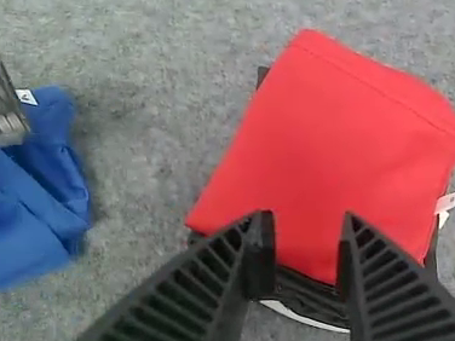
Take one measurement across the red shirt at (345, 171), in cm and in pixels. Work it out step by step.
Actual size ≈ 13.6 cm
Edges: (241, 123), (435, 213)
Apparent size = √((435 − 241)² + (213 − 123)²) = 214 px
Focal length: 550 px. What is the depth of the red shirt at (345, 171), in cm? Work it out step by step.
Depth = focal length × actual size ÷ apparent size = 550 × 13.6 ÷ 214 = 35.0 cm
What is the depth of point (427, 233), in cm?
33.9
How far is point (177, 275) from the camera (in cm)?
10.5
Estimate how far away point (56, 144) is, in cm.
33.5
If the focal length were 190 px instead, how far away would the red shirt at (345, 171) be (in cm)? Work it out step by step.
Depth = focal length × actual size ÷ apparent size = 190 × 13.6 ÷ 214 = 12.1 cm
